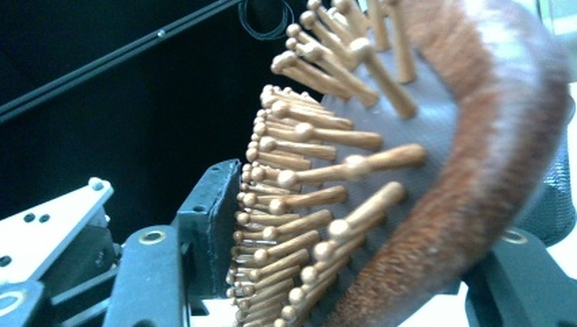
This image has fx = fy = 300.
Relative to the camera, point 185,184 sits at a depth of 1.28 metres.
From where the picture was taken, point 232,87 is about 1.34 metres away.
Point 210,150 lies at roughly 1.32 metres from the camera.
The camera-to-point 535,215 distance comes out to 0.21 metres.
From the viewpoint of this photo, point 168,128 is 1.21 metres away.
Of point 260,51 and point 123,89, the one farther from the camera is point 260,51.
